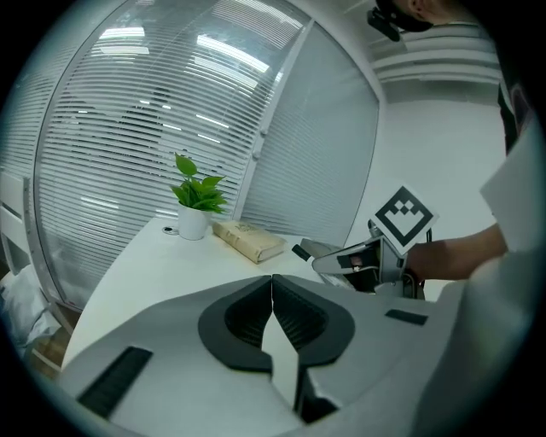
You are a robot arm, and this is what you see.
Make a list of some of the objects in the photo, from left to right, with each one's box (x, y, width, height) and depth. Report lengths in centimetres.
- potted green plant: [171, 154, 56, 86], 33.6 cm
- beige book: [212, 221, 74, 43], 35.0 cm
- white window blind: [241, 25, 138, 221], 69.8 cm

